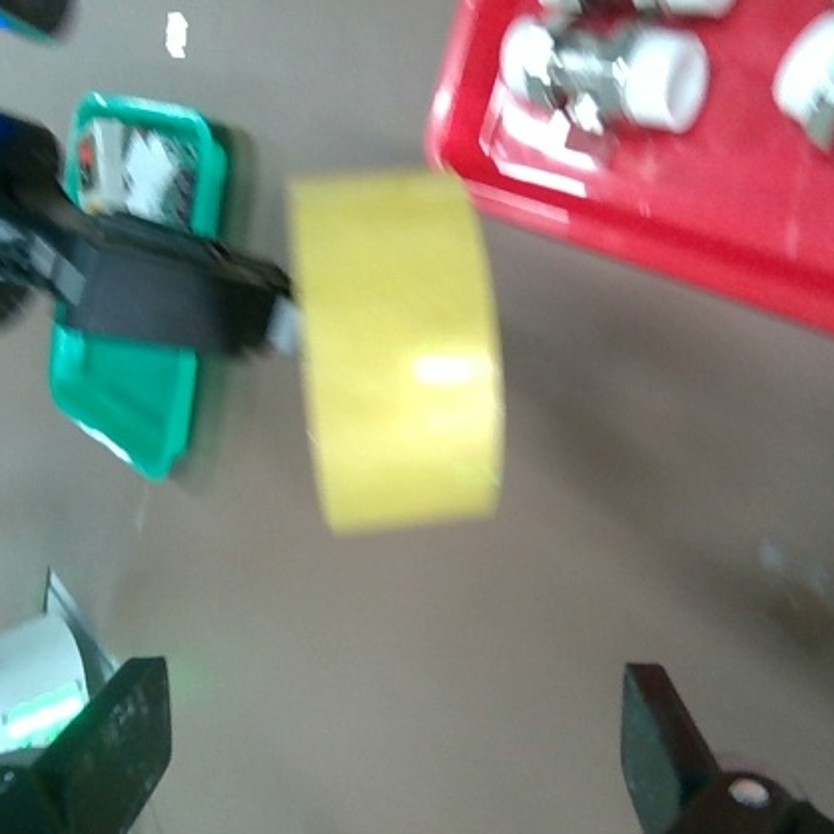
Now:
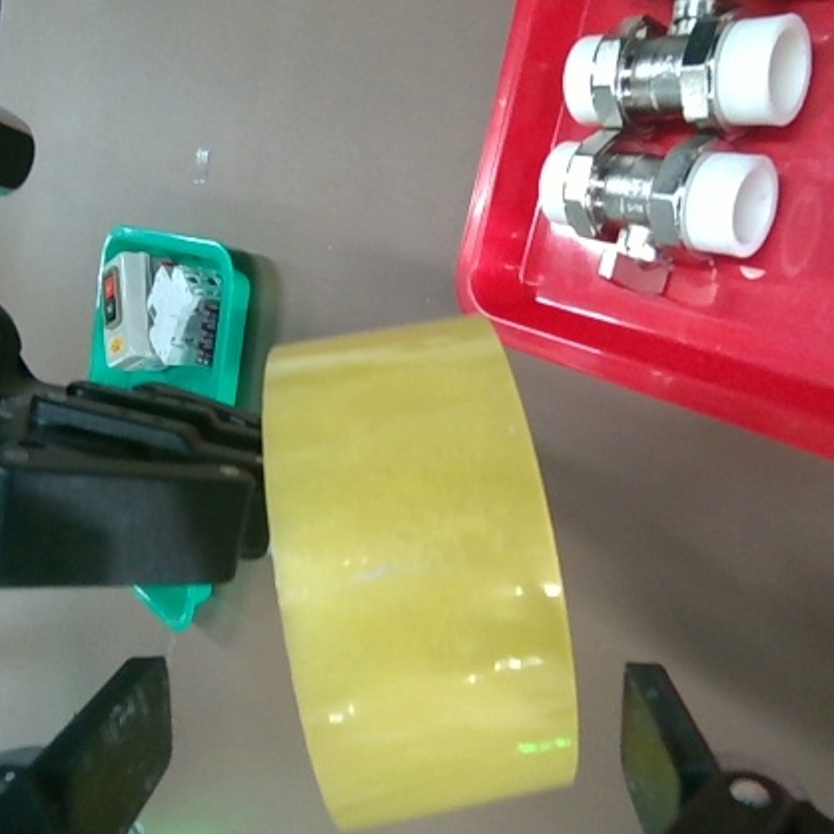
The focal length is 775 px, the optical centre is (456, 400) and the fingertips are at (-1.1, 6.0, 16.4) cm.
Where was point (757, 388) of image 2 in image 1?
[681, 243]
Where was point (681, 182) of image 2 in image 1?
[626, 62]
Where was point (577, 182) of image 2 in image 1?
[539, 60]
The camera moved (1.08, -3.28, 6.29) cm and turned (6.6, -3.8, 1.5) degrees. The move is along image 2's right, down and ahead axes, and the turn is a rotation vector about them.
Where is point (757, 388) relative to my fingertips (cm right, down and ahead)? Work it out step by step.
Same point in image 1: (681, 243)
Lens distortion: small
Corrected for the turn = (681, 243) rotated by (-6.6, 3.8, -1.5) degrees = (730, 325)
Disparity in y = 325 - 388 = -63 px
Pixels from centre = 325 - 400 = -75 px
Depth = (focal length * move down - pixels from centre * move ahead) / disparity = (775 * (-3.28) - (-75) * 6.29) / (-63) = (-2542 - (-471.75)) / (-63) = -2070.25 / (-63) = 32.9 cm
Right of the camera = (x - centre x) * depth / focal length = (757 - 456) * 32.9 / 775 = 12.8 cm
Down from the camera = (y - centre y) * depth / focal length = (388 - 400) * 32.9 / 775 = -0.5 cm
From the fingertips = (right, down, depth) - fingertips = (12.8, -0.5, 32.9) - (-1.1, 6.0, 16.4) = (13.9, -6.5, 16.5) cm
Is that point where the fingertips would close? no
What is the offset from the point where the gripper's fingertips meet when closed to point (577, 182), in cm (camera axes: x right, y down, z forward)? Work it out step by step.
Same point in image 1: (539, 60)
Lens distortion: small, but there's too little parallax to triangulate reliably
Depth by eye: about 35.0 cm
Right of the camera = (x - centre x) * depth / focal length = (577 - 456) * 35.0 / 775 = 5.5 cm
Down from the camera = (y - centre y) * depth / focal length = (182 - 400) * 35.0 / 775 = -9.8 cm
From the fingertips = (right, down, depth) - fingertips = (5.5, -9.8, 35.0) - (-1.1, 6.0, 16.4) = (6.6, -15.8, 18.6) cm
Is that point where the fingertips would close? no
